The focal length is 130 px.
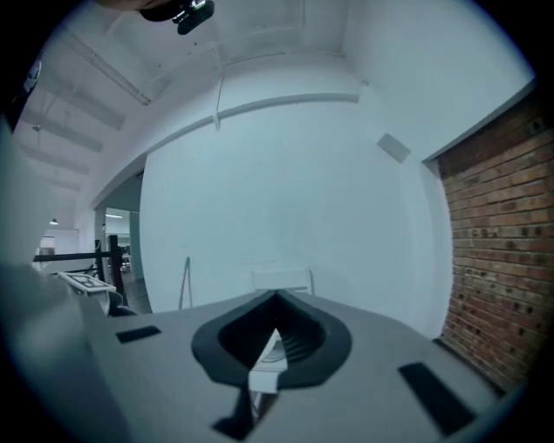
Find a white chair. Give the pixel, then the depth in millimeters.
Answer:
(283,281), 750 millimeters

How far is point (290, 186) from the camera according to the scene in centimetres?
81.3

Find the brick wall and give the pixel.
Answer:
(499, 261)

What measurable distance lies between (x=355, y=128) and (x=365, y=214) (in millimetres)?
666

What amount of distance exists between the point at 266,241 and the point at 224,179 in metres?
0.534

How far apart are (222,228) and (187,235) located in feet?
1.053

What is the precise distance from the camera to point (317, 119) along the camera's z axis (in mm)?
833

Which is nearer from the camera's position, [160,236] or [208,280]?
[208,280]

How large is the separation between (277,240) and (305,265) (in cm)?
22.7

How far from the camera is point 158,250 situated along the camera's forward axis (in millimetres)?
930

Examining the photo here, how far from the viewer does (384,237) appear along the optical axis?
69.7 cm

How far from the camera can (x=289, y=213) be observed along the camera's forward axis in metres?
0.798

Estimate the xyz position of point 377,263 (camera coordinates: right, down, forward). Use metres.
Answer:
(0.630, 0.265, 0.689)

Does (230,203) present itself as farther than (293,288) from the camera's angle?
Yes

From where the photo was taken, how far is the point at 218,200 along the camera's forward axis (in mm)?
874

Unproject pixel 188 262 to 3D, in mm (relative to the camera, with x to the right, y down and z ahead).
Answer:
(-672, 308, 873)

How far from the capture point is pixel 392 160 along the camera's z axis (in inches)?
28.75

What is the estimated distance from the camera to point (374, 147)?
29.80 inches

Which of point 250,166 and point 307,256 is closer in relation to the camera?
point 307,256
